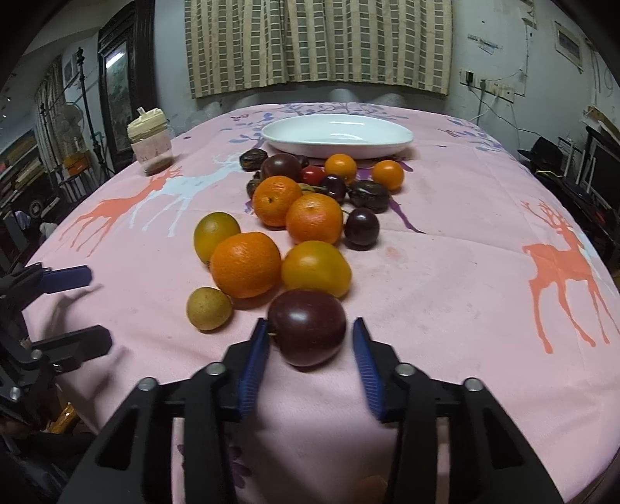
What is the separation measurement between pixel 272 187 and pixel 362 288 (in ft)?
0.347

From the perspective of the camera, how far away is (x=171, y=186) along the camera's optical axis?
295 millimetres

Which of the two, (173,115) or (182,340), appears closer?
(182,340)

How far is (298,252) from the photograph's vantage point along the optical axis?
0.438 ft

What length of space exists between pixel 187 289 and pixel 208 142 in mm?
429

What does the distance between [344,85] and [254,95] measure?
0.511 m

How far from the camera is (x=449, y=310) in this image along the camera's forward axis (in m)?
0.130

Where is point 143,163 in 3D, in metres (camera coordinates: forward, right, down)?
(0.341, -0.320, -0.192)

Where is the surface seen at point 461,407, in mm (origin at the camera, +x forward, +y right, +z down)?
(57, 50, 48)

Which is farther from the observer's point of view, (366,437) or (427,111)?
(427,111)

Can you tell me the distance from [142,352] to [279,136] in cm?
39.8

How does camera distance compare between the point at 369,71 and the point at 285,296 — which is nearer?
the point at 285,296

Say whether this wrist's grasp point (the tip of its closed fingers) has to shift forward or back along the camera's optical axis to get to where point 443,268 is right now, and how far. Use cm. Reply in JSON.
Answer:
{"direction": "forward", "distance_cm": 2.7}

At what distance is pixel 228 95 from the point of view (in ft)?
3.608

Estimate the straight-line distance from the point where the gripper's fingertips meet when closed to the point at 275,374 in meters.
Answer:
0.033

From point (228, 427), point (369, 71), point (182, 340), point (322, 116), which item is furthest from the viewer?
point (369, 71)

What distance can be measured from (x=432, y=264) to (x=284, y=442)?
0.148 meters

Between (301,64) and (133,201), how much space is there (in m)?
0.994

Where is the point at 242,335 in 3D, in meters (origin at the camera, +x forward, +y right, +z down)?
(0.129, -0.039, 0.040)

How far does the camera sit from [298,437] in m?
0.081

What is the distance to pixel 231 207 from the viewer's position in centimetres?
23.3

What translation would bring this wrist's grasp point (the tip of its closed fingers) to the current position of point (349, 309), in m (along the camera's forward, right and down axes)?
(0.009, 0.021, -0.010)

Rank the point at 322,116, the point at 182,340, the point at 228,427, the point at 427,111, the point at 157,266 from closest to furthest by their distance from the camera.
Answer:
the point at 228,427 → the point at 182,340 → the point at 157,266 → the point at 322,116 → the point at 427,111

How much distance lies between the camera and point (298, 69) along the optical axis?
0.823 meters

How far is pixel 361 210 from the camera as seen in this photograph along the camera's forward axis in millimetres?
169

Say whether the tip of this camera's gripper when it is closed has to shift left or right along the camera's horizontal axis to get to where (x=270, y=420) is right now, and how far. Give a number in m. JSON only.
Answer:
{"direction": "left", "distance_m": 0.019}

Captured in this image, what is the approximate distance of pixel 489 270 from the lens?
150mm
